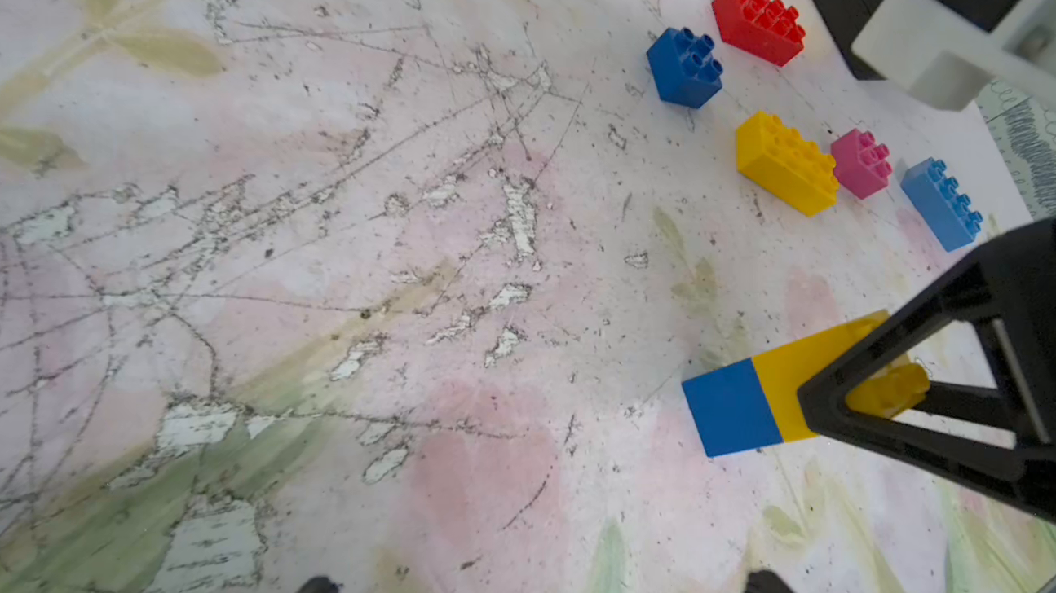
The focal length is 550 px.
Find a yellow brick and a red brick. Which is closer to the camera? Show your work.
Yellow brick: at (784, 161), depth: about 31.6 cm
Red brick: at (760, 23), depth: about 36.3 cm
Compare the depths: 31.6 < 36.3
Closer to the camera: yellow brick
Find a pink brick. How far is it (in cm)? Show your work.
Location: (862, 161)
Opposite edges: (847, 134), (877, 192)
Span in pixels = sqrt((877 - 847)^2 + (192 - 134)^2) = 65 px
Real span: about 4.3 cm
Depth = focal length * real span / span in pixels = 550 * 4.3 / 65 = 36.4 cm
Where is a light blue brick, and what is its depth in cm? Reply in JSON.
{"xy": [942, 202], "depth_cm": 42.3}
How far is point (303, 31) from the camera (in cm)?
20.4
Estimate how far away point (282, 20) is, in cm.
20.1
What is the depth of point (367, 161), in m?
0.199
